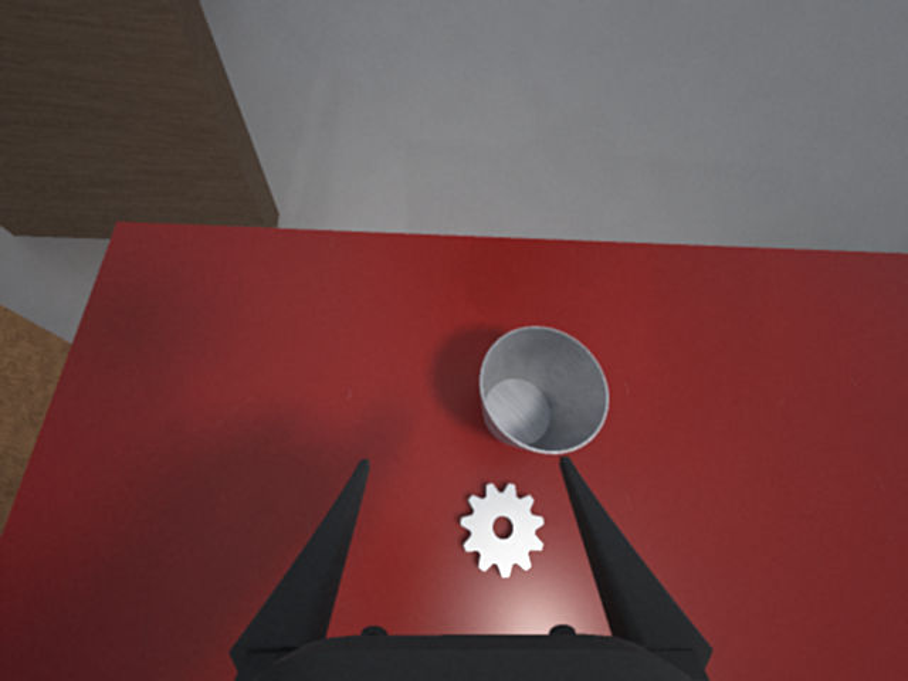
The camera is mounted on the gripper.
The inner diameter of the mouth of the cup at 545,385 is 3.0 inches.
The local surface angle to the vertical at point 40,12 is 0°.
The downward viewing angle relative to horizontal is 64°.
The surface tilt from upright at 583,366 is 12°.
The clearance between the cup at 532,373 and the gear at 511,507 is 0.9 inches.
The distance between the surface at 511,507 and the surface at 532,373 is 3.6 inches.
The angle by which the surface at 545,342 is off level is 78°.
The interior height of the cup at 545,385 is 2.3 inches.
